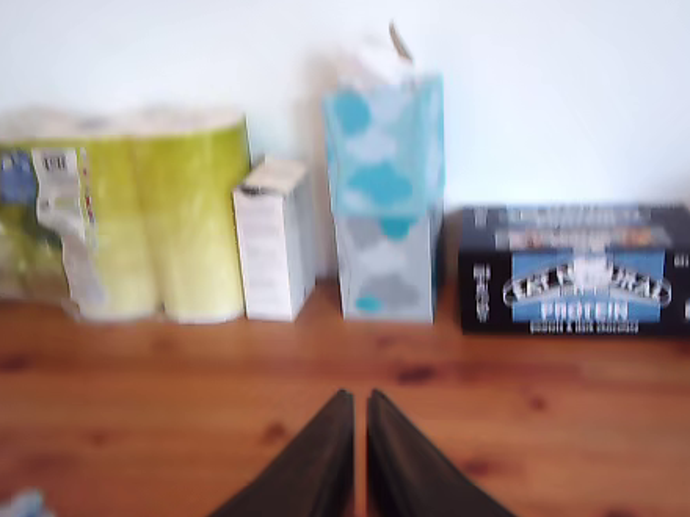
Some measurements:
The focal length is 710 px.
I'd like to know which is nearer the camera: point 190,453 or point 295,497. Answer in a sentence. Comparing point 190,453 and point 295,497, the smaller distance from the camera belongs to point 295,497.
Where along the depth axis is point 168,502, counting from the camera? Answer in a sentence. Seen from the camera, point 168,502 lies at a depth of 0.505m.
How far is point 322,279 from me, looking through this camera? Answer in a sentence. Point 322,279 appears at a camera distance of 0.847m.
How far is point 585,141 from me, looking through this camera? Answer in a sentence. The depth of point 585,141 is 0.740m.
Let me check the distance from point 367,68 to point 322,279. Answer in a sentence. The direct distance between point 367,68 and point 322,279 works out to 0.281m.
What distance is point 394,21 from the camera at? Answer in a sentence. From the viewpoint of this photo, point 394,21 is 0.727m away.
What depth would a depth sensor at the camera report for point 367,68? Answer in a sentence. Looking through the camera, point 367,68 is about 0.658m away.
